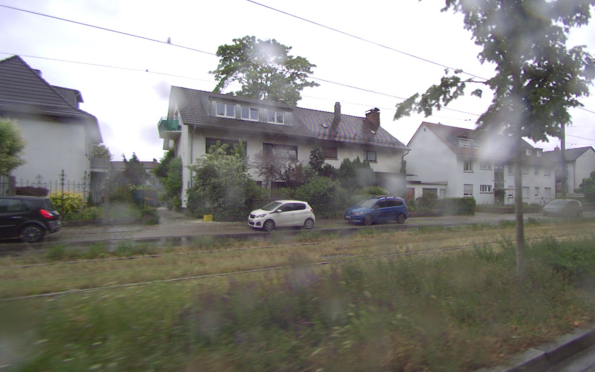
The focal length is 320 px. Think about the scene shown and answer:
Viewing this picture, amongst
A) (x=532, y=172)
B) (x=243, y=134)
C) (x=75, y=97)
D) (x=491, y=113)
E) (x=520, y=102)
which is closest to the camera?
(x=520, y=102)

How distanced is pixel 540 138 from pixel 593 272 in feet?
7.56

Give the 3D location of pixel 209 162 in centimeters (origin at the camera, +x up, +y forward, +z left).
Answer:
(125, 1804, 488)

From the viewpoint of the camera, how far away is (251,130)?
25543 millimetres

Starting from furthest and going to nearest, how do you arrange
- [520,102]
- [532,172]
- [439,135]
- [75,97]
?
1. [532,172]
2. [439,135]
3. [75,97]
4. [520,102]

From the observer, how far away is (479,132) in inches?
206

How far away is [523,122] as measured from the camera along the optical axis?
4.22 m

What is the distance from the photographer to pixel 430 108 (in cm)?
549

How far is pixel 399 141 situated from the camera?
109 ft

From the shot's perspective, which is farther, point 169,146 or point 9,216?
point 169,146

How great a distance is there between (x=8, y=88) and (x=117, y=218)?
13147 mm

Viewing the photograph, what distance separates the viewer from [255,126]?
25089 millimetres

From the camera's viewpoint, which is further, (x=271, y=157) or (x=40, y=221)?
(x=271, y=157)

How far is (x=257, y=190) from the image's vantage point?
1989cm

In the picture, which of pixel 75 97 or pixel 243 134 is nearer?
pixel 243 134

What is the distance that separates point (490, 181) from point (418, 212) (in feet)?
63.9

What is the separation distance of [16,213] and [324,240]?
10.8 metres

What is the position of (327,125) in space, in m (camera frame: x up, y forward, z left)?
(5.58, 30.78, -2.83)

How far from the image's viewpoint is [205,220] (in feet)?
59.4

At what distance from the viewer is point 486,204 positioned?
3356 centimetres

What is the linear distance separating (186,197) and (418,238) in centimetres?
1601

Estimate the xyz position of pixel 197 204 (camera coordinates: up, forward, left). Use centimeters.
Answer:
(-118, 2188, 672)

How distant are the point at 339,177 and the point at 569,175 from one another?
60.3 metres
